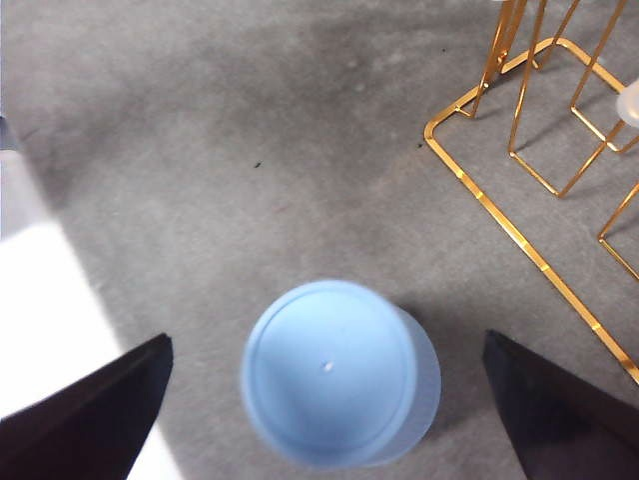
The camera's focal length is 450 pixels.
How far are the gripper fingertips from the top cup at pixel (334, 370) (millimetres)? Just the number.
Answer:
61
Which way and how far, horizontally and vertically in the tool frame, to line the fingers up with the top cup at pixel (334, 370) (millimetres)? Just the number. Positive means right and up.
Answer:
2, -42
